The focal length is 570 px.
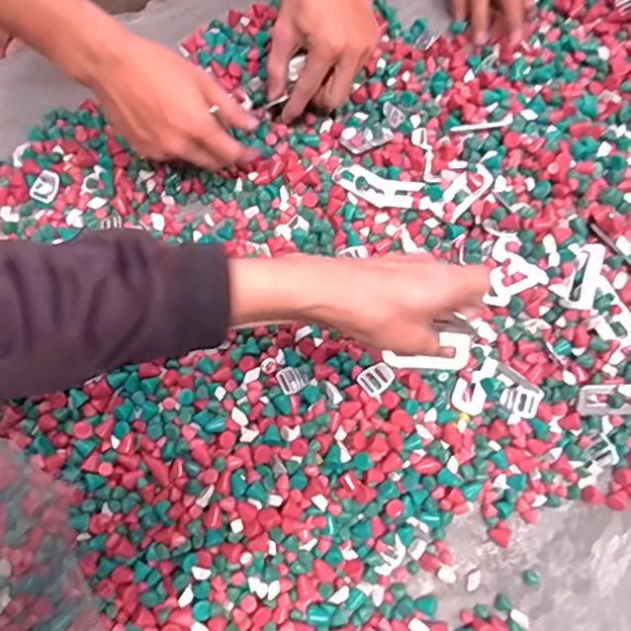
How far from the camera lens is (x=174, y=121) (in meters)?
0.430

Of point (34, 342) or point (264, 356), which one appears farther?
point (264, 356)

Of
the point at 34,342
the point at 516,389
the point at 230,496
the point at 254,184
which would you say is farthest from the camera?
the point at 254,184

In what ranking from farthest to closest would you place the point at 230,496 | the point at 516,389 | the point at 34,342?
the point at 516,389 → the point at 230,496 → the point at 34,342

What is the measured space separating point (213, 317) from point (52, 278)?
0.261ft

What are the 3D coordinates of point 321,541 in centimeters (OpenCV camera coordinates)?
(0.5, 17.5, 44.3)

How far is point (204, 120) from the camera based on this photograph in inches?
17.34

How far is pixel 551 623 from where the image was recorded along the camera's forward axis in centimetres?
44.7

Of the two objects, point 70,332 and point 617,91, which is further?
point 617,91

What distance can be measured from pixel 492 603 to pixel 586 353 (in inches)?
8.44

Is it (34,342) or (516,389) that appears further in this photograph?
(516,389)

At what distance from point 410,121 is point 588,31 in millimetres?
211

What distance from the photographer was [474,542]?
0.462 metres

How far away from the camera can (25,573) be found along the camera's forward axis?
43.5 centimetres

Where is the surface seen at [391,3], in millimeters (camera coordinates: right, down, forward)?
(78, -321, 588)

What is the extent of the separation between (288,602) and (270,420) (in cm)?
13.6

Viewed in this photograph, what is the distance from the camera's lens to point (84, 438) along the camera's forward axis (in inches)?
17.93

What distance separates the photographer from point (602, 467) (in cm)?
47.1

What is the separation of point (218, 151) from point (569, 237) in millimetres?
303

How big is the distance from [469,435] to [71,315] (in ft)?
1.094

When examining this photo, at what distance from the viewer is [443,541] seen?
0.460 metres

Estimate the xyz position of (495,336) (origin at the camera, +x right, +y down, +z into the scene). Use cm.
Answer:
(15.6, 1.8, 49.6)

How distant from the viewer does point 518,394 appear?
477mm
